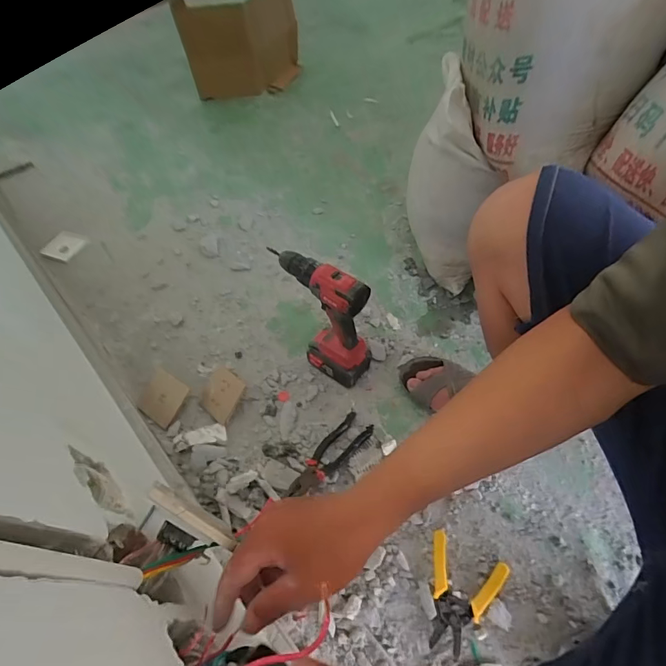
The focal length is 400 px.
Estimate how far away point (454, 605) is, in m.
0.58
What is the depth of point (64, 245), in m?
1.06
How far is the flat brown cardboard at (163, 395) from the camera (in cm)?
76.8
